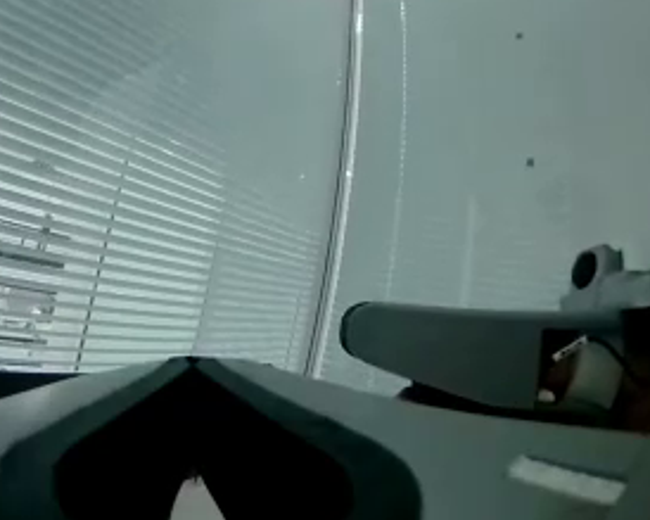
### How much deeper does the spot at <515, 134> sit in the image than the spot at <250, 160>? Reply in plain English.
6.6in, approximately.

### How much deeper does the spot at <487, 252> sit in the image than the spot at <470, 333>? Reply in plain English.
28.5in, approximately.

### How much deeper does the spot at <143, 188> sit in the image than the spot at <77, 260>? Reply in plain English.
3.0in, approximately.

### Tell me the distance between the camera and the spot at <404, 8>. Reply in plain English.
It's about 37.5in away.

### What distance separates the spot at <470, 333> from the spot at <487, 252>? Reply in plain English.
Close to 31.2in.

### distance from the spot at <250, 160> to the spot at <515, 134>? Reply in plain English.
Just about 24.9in.

